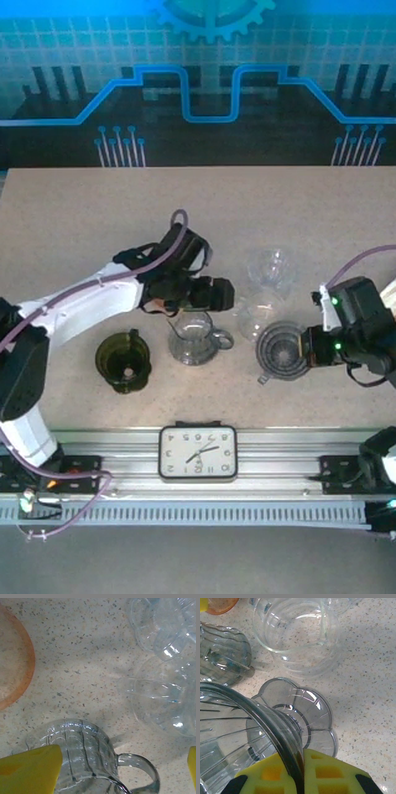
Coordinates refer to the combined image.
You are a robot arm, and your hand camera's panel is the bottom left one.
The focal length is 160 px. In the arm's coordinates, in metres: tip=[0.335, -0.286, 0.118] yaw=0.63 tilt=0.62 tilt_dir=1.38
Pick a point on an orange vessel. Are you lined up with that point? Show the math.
Orange vessel: at (8, 667)
Where the gripper would land, going straight down: (85, 721)
Gap right in the picture ~ -0.072 m
Gap up in the picture ~ 0.057 m
Picture right, in the arm's axes = (cos(yaw), sin(yaw)) = (cos(0.63), sin(0.63)) = (0.808, 0.589)
Picture up, in the arm's axes = (-sin(yaw), cos(yaw)) = (-0.589, 0.808)
Move = gap right * picture right + gap up * picture up = -0.072 * (0.808, 0.589) + 0.057 * (-0.589, 0.808) = (-0.092, 0.004) m
Target = tip + move = (0.335, -0.286) + (-0.092, 0.004) = (0.243, -0.282) m
Length of the move = sqrt((-0.092)**2 + 0.004**2) = 0.092 m
Lined up (within 0.02 m)? 0.092 >= 0.02, so no
